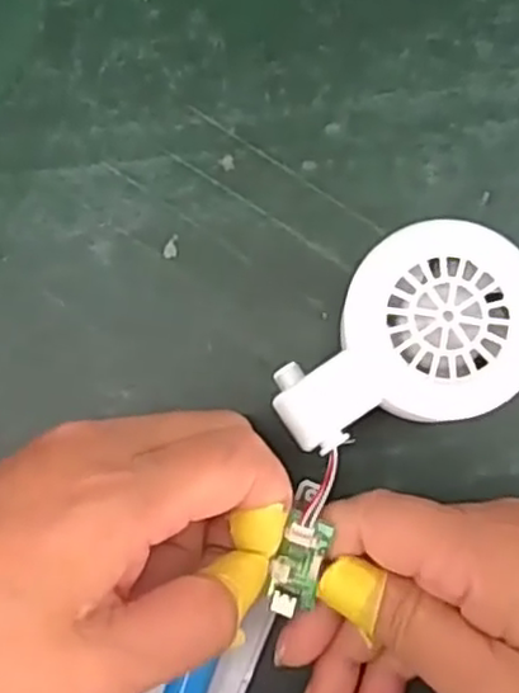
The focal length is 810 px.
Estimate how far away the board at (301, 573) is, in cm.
24.7
